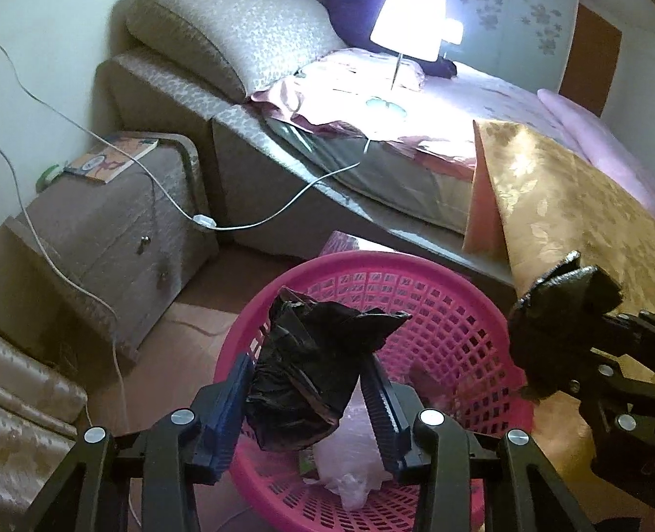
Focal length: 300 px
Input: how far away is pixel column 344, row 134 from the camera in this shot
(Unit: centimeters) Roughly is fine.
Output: 64cm.
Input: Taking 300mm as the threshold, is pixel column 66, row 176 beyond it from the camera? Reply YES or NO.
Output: YES.
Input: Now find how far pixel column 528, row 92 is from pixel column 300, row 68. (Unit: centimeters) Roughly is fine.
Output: 183cm.
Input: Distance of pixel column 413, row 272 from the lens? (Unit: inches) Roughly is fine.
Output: 9in.
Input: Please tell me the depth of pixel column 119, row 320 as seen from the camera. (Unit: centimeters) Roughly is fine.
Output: 59cm.
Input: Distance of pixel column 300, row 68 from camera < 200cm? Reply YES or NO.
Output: YES.
